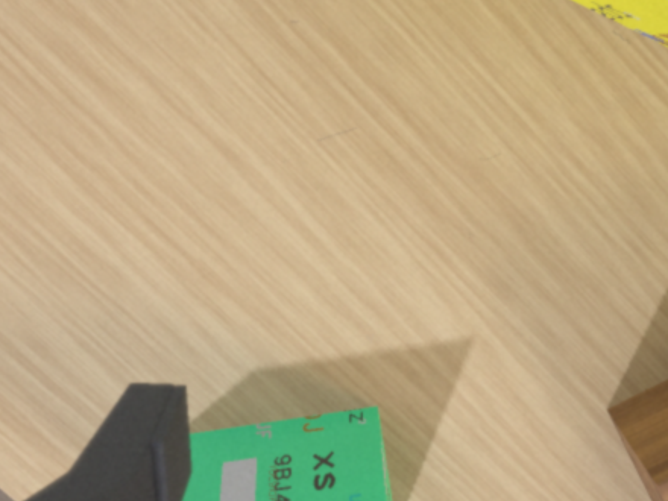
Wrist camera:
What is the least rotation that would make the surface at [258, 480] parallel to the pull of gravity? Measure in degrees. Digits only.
26

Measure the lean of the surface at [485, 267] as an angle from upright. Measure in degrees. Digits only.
90

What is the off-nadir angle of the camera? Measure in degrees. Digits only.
12

